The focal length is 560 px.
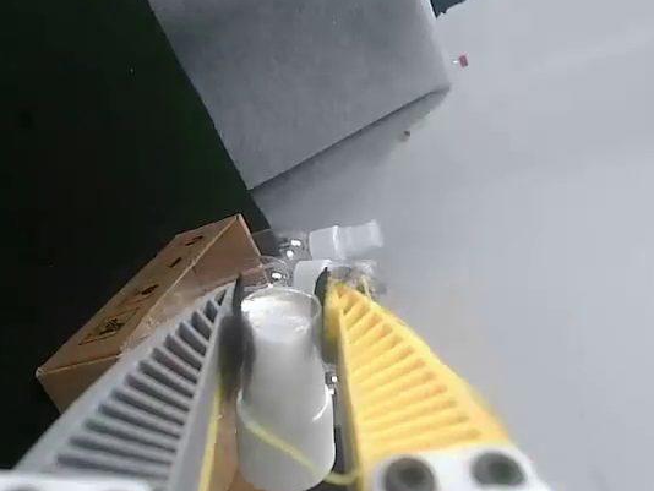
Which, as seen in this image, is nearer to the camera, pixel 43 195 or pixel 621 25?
pixel 43 195

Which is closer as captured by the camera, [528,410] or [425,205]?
[528,410]

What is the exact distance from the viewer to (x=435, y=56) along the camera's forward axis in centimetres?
58.5

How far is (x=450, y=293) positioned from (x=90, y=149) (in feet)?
3.718

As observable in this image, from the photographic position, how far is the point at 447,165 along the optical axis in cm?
166.6

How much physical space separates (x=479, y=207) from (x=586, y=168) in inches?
10.91

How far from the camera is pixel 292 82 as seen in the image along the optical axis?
59.0 centimetres

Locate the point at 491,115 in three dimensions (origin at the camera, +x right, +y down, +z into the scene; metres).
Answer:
(0.485, -0.382, 1.634)

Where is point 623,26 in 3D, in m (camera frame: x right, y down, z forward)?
(0.787, -0.581, 1.468)

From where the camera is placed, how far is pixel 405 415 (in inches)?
3.54

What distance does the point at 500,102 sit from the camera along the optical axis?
1.628 metres

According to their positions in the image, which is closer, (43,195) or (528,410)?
(43,195)

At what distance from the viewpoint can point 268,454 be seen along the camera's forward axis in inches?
5.24

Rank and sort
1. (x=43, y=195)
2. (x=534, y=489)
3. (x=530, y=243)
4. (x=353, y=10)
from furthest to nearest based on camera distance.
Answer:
(x=530, y=243)
(x=353, y=10)
(x=43, y=195)
(x=534, y=489)

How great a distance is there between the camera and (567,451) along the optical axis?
976 mm

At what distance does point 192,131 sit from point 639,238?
108.9cm

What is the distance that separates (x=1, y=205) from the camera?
0.869ft

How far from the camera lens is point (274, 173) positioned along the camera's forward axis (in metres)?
0.671

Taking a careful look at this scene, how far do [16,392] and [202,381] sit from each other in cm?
19.4

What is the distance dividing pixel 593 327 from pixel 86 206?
105.2cm

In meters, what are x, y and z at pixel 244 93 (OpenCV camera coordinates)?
(-0.089, -0.164, 0.593)

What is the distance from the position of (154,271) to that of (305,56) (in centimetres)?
33.6

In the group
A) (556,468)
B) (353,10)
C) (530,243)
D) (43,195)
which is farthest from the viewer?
(530,243)
